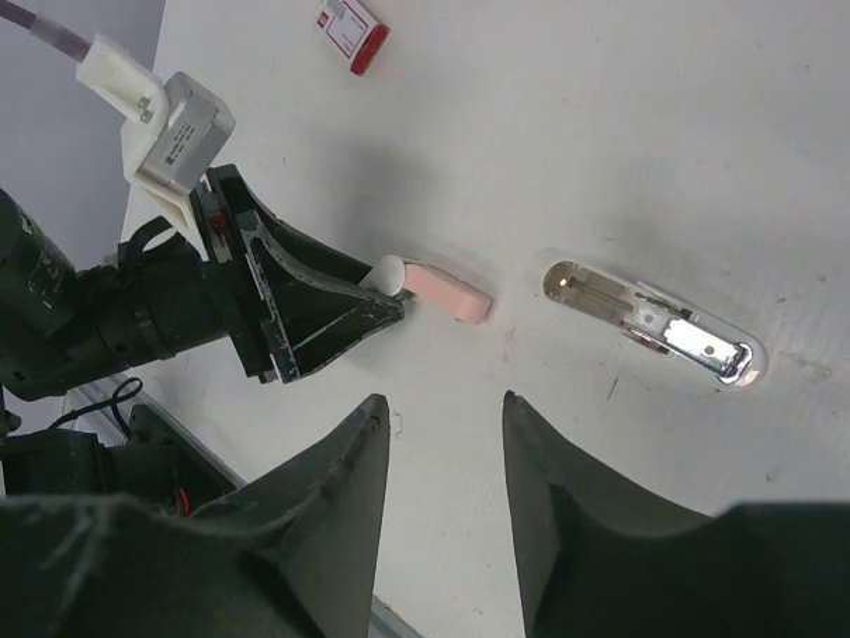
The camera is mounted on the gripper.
Seen from the camera, the small red-and-white box at (354, 31) lies at a depth of 39.2 centimeters.
Relative to my fingers, the small red-and-white box at (354, 31) is on my left.
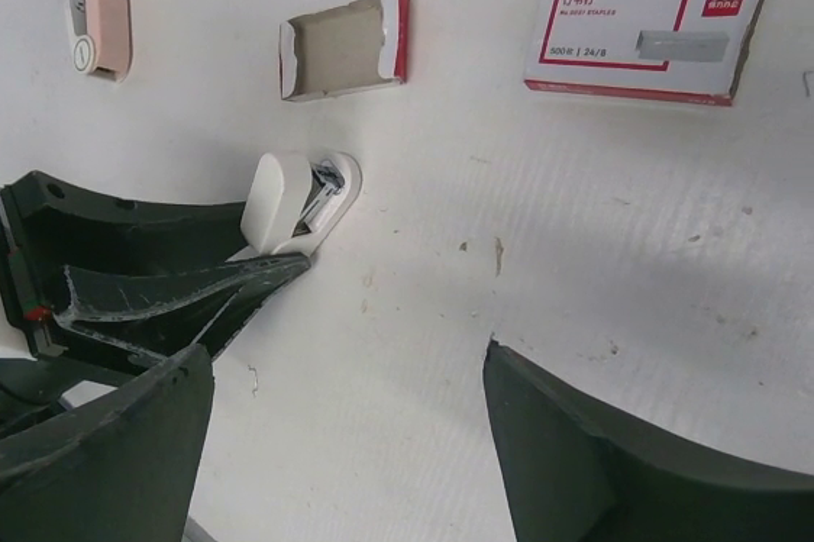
Seen from the camera, the pink stapler at (99, 10) lies at a depth of 36.6 centimeters.
Relative to my fingers, the box at (639, 32) is on my right.
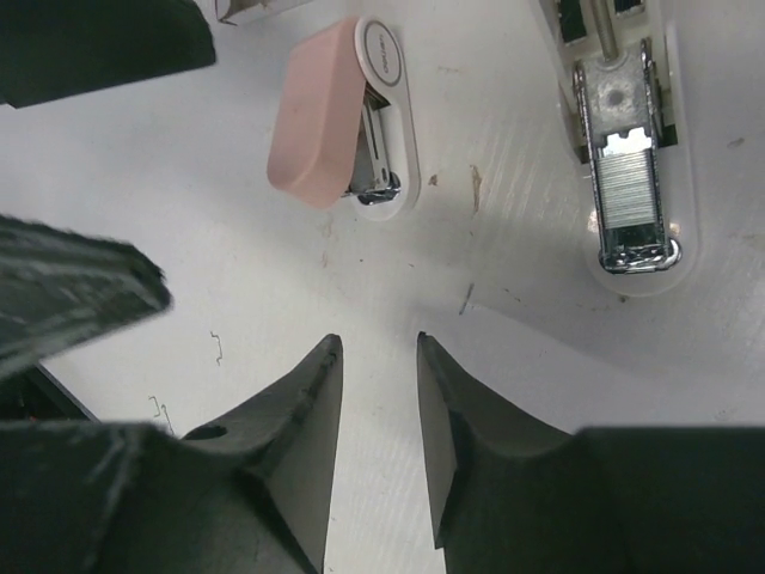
Seen from the camera, the small pink wedge-shaped stapler at (343, 132) lies at a depth of 13.7 centimeters.
Relative to my fingers, the small pink wedge-shaped stapler at (343, 132) is on my left.
